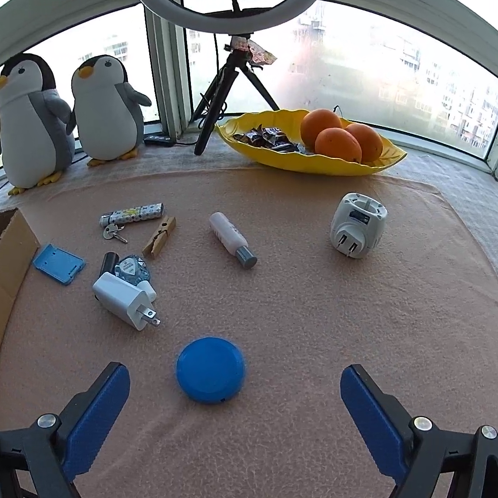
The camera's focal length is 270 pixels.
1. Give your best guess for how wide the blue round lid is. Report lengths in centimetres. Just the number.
4.9
